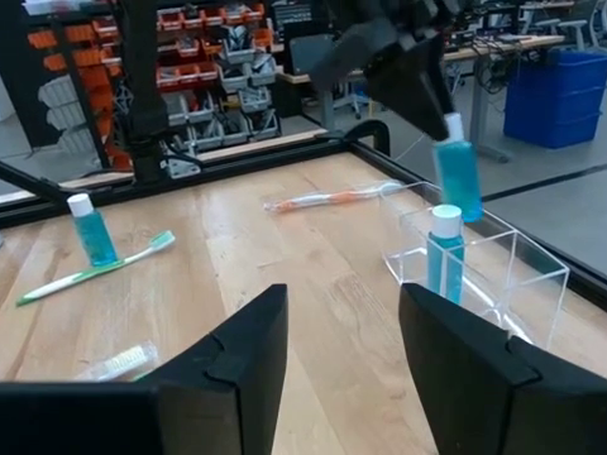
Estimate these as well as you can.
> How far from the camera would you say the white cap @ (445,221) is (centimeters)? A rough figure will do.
33
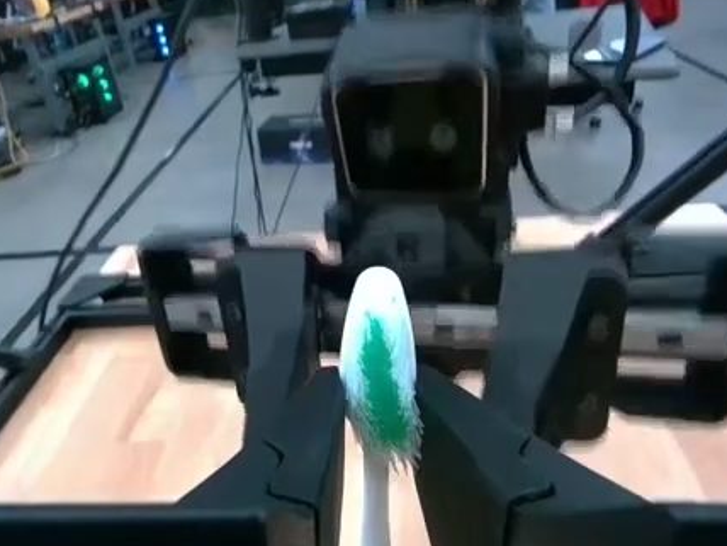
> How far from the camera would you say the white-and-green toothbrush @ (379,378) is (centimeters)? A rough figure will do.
9
